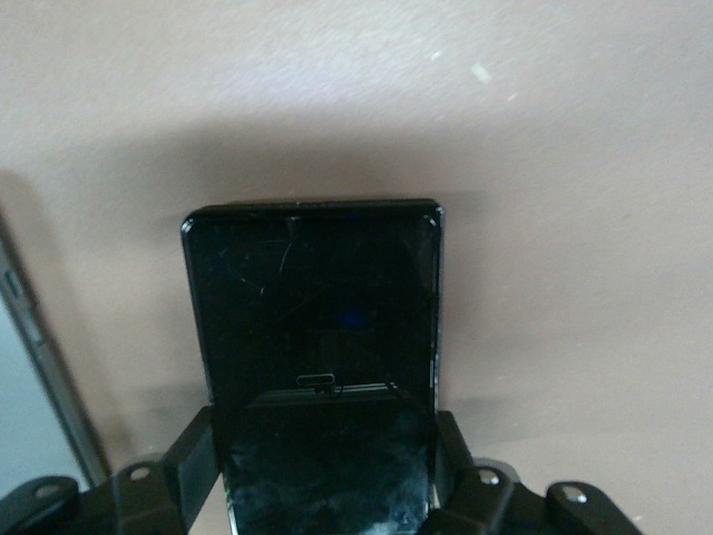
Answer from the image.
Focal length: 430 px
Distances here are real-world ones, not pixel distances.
**Question:** How far from the spot at pixel (579, 514) is the spot at pixel (653, 158)?
**Answer:** The distance is about 9.7cm.

**Question:** Please determine how far apart the spot at pixel (181, 369) and the spot at pixel (666, 256) are.
**Answer:** Somewhere around 15.9cm.

**Question:** What's the camera's distance to the spot at pixel (32, 119)?
**Answer:** It's about 11.6cm away.

**Question:** Please tell me whether the spot at pixel (653, 158) or the spot at pixel (579, 514) is farther from the camera.
**Answer:** The spot at pixel (653, 158) lies farther out.

